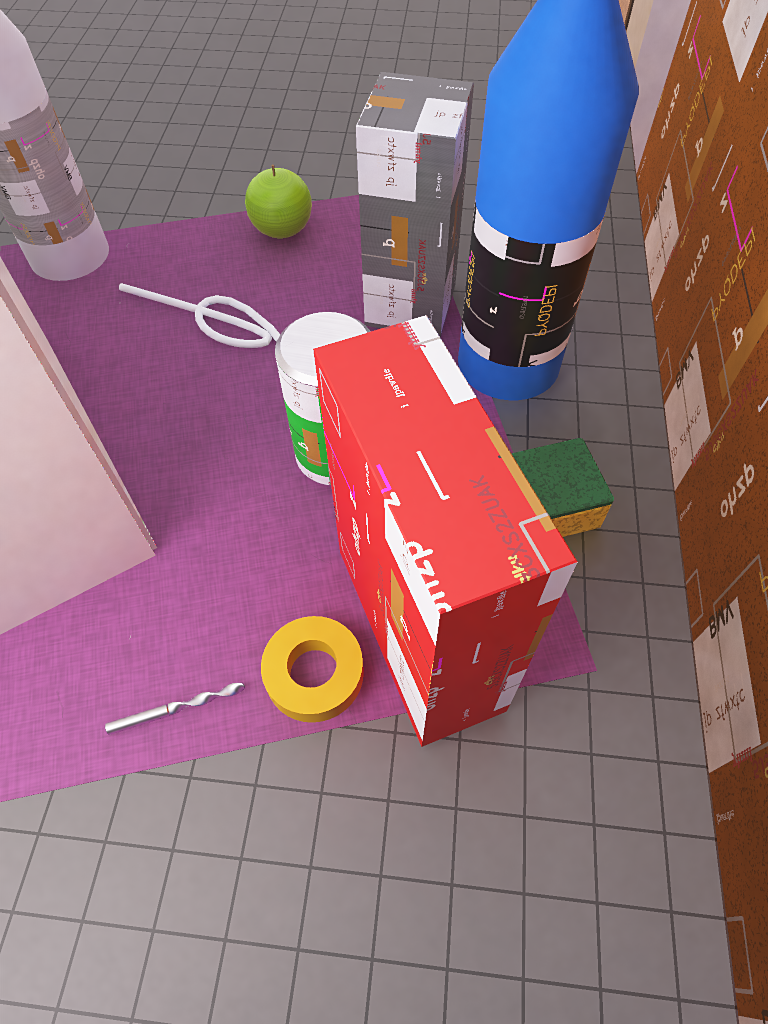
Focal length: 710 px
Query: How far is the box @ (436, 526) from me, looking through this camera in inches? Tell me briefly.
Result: Close to 11.5 inches.
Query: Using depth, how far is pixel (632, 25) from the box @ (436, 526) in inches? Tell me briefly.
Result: About 68.0 inches.
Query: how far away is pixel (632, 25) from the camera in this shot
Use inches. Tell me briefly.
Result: Maybe 61.1 inches.
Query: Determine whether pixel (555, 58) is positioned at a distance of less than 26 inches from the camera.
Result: yes
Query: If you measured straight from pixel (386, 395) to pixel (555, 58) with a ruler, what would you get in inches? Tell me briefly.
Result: They're about 8.6 inches apart.
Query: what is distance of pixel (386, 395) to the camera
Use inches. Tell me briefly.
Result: Depth: 12.9 inches.
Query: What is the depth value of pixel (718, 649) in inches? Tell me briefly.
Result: About 29.1 inches from the camera.
